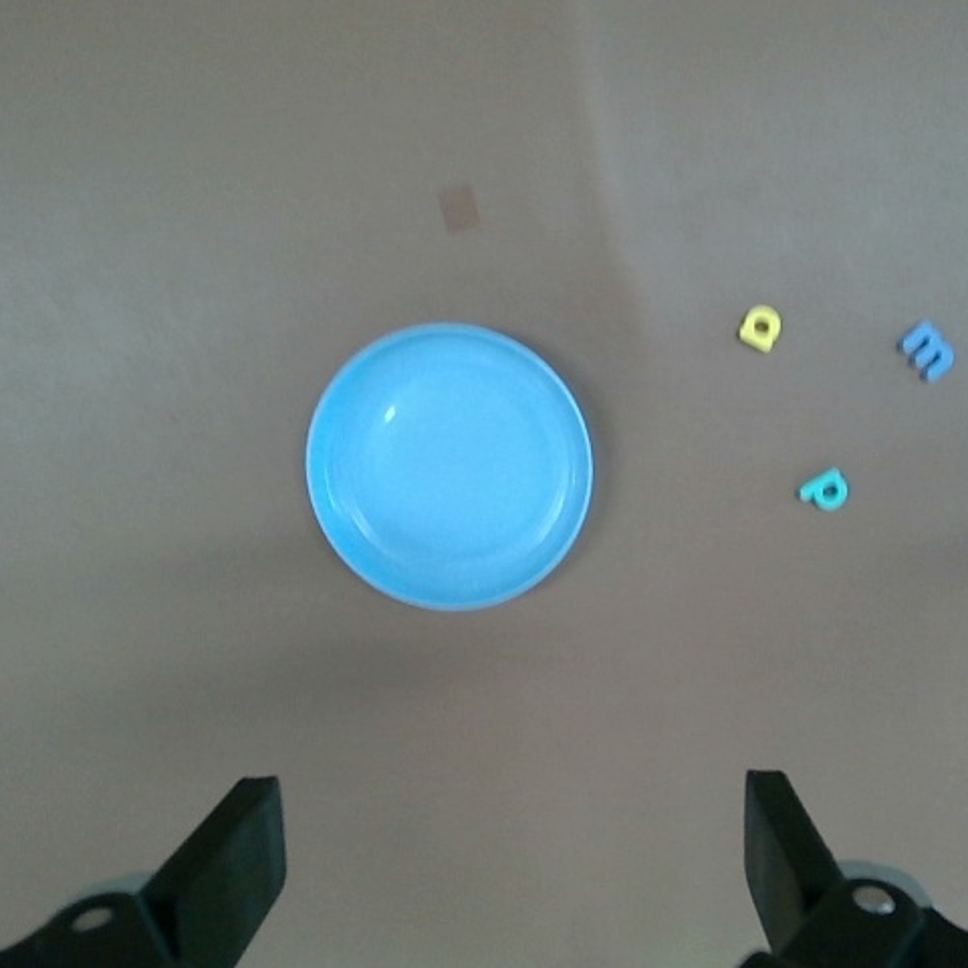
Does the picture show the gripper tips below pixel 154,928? No.
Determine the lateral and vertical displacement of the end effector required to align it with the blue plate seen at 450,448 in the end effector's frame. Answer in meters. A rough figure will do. Go 0.07 m to the left and 0.06 m up.
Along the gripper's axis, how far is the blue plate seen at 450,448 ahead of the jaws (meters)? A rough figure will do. 0.40 m from the fingertips.
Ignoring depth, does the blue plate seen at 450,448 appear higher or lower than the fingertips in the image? In the image, the blue plate seen at 450,448 appears higher than the fingertips.
